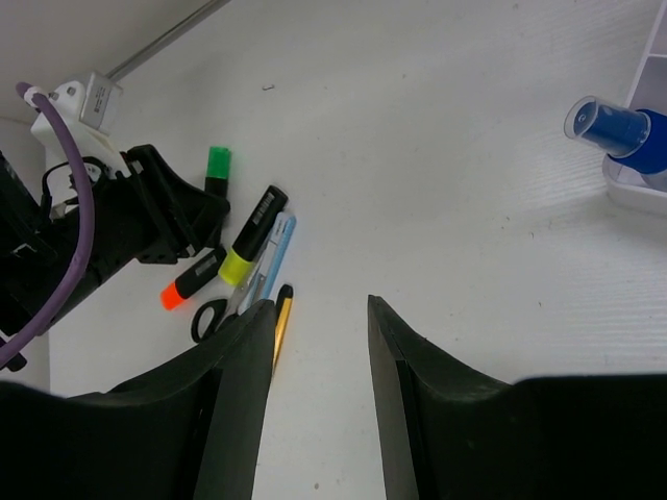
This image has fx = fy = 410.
In the frame, the silver-blue pen near column 276, row 255 relative to the blue-capped bottle near column 617, row 129 is on the left.
The horizontal direction the silver-blue pen near column 276, row 255 must move in the image to reach the white tray near column 635, row 194 is right.
The silver-blue pen near column 276, row 255 is the target; the vertical direction the blue-capped bottle near column 617, row 129 needs to travel in the image is down.
toward the blue-capped bottle near column 617, row 129, the camera-relative depth direction for the silver-blue pen near column 276, row 255: closer
